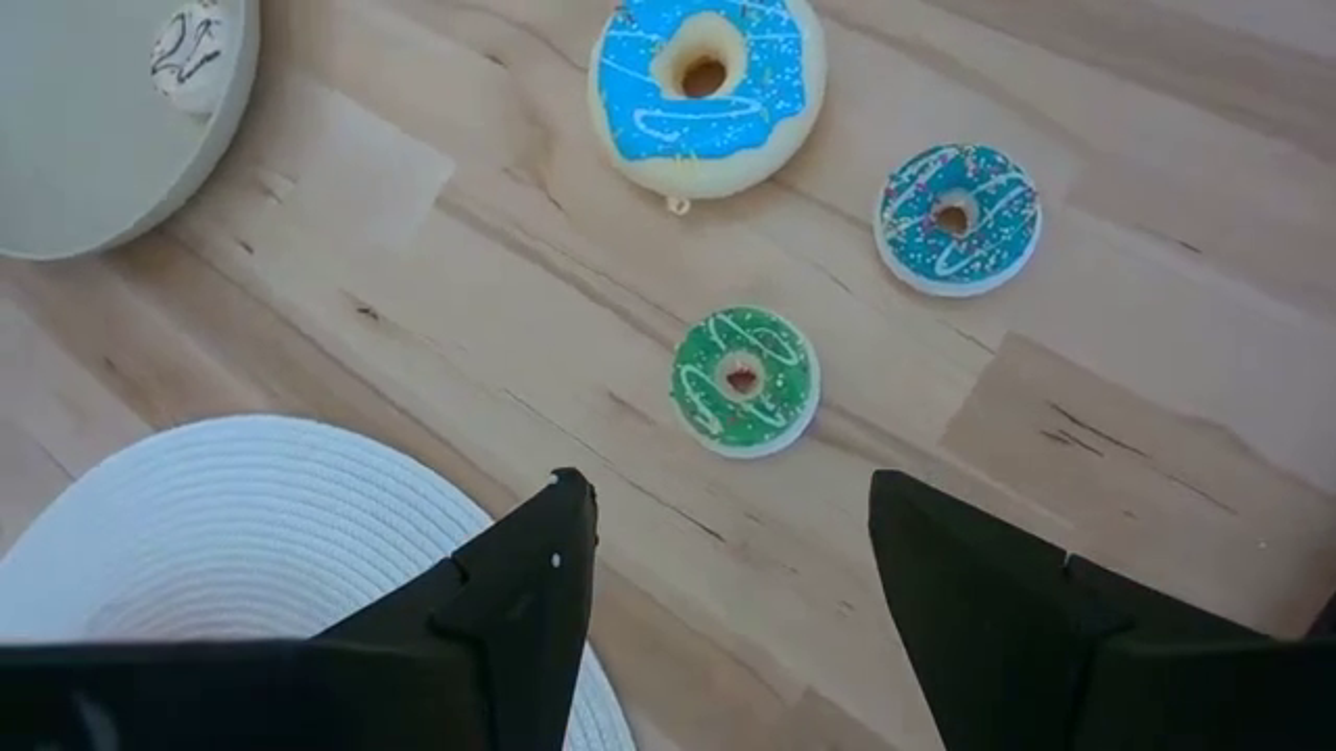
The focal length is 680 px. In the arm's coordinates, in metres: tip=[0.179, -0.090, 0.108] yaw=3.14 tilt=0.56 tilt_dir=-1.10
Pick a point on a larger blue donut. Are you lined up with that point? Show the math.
Larger blue donut: at (660, 126)
Where the gripper would land: (802, 486)
Offset right in the picture ≈ -0.041 m
Offset up in the picture ≈ 0.118 m
Picture right, in the arm's axes = (cos(yaw), sin(yaw)) = (cos(3.14), sin(3.14)) = (-1.000, 0.002)
Picture up, in the arm's axes = (-sin(yaw), cos(yaw)) = (-0.002, -1.000)
Move = offset right * picture right + offset up * picture up = -0.041 * (-1.000, 0.002) + 0.118 * (-0.002, -1.000) = (0.041, -0.118) m
New position = tip + move = (0.179, -0.090) + (0.041, -0.118) = (0.220, -0.208) m
Distance to move = sqrt(0.041^2 + (-0.118)^2) = 0.125 m
Lined up (within 0.02 m)? 0.125 >= 0.02, so no
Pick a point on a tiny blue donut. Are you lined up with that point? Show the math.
Tiny blue donut: at (957, 226)
Where the gripper would land: (802, 486)
Offset right in the picture ≈ 0.051 m
Offset up in the picture ≈ 0.082 m
Picture right, in the arm's axes = (cos(yaw), sin(yaw)) = (cos(3.14), sin(3.14)) = (-1.000, 0.002)
Picture up, in the arm's axes = (-sin(yaw), cos(yaw)) = (-0.002, -1.000)
Move = offset right * picture right + offset up * picture up = 0.051 * (-1.000, 0.002) + 0.082 * (-0.002, -1.000) = (-0.051, -0.082) m
New position = tip + move = (0.179, -0.090) + (-0.051, -0.082) = (0.128, -0.172) m
Distance to move = sqrt((-0.051)^2 + (-0.082)^2) = 0.097 m
Lined up (within 0.02 m)? 0.097 >= 0.02, so no
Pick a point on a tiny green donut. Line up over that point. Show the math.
Tiny green donut: at (744, 364)
Where the gripper would land: (802, 486)
Offset right in the picture ≈ -0.017 m
Offset up in the picture ≈ 0.040 m
Picture right, in the arm's axes = (cos(yaw), sin(yaw)) = (cos(3.14), sin(3.14)) = (-1.000, 0.002)
Picture up, in the arm's axes = (-sin(yaw), cos(yaw)) = (-0.002, -1.000)
Move = offset right * picture right + offset up * picture up = -0.017 * (-1.000, 0.002) + 0.040 * (-0.002, -1.000) = (0.017, -0.040) m
New position = tip + move = (0.179, -0.090) + (0.017, -0.040) = (0.196, -0.130) m
Distance to move = sqrt(0.017^2 + (-0.040)^2) = 0.043 m
Lined up before the move (within 0.02 m)? 0.043 >= 0.02, so no
